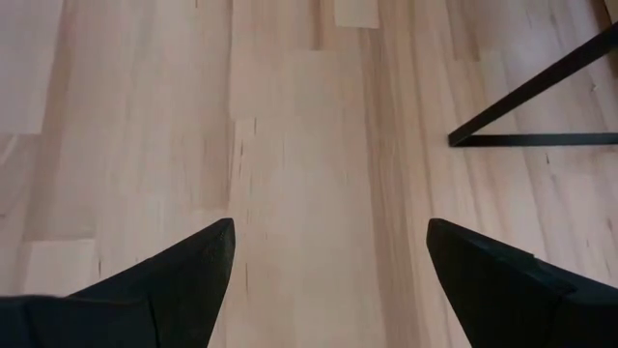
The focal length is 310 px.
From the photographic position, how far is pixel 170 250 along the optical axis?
79mm

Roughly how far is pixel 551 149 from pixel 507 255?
271 millimetres

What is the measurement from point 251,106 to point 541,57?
11.24 inches

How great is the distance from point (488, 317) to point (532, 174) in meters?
0.249

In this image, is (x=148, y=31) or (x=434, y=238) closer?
(x=434, y=238)

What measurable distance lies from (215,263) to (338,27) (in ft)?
0.849

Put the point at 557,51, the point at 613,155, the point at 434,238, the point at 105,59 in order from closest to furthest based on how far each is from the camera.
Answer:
the point at 434,238 → the point at 105,59 → the point at 613,155 → the point at 557,51

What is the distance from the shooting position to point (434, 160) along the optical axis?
0.263 metres

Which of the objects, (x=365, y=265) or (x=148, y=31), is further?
(x=148, y=31)

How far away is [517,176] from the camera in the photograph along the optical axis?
0.881 feet

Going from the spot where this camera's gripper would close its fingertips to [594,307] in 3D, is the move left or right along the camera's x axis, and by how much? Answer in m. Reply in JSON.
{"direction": "right", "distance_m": 0.038}

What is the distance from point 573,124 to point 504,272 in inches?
12.00

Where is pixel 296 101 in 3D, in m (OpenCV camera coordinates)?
(-0.008, -0.063, 0.261)

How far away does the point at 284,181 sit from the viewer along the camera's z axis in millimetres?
244

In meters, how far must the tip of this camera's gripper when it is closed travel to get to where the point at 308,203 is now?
0.133

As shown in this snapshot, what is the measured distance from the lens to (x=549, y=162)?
0.903 feet

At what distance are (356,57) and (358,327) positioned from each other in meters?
0.222

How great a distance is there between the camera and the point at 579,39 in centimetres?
31.4

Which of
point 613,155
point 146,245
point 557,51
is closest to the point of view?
point 146,245

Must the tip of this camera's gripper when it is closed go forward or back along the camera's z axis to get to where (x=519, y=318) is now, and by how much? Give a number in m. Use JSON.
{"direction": "back", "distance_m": 0.042}

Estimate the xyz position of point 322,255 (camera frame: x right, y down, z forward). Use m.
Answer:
(0.012, 0.059, 0.233)

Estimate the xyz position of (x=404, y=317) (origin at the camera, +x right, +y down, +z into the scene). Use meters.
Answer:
(0.072, 0.104, 0.230)

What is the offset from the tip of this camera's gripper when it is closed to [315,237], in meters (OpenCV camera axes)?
(-0.004, 0.027, 0.127)

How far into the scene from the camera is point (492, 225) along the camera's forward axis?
25.5 cm

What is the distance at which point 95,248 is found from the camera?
0.216m

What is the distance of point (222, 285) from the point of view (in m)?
0.094

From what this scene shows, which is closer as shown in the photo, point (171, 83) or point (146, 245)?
point (146, 245)
